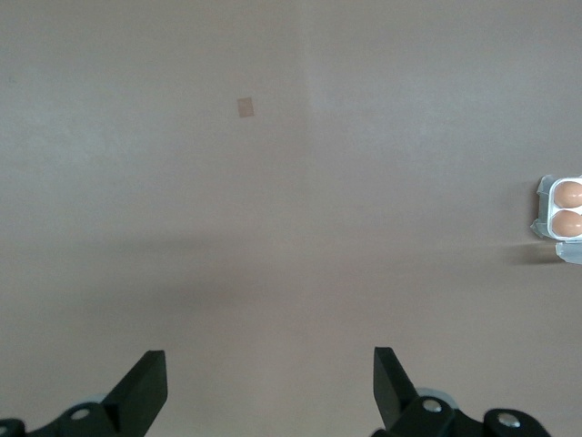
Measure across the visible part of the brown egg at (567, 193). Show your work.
Physical size ≈ 4.1 cm
Edge pixels: (567, 181), (567, 208)
Apparent size = 208 - 181 = 27 px
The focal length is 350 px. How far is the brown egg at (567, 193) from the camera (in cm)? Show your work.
Distance = focal length * physical size / apparent size = 350 * 4.1 / 27 = 53.1 cm
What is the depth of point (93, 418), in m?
0.102
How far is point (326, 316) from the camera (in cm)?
61.2
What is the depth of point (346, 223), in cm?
58.6
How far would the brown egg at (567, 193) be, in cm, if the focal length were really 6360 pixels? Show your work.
Distance = focal length * physical size / apparent size = 6360 * 4.1 / 27 = 965.8 cm
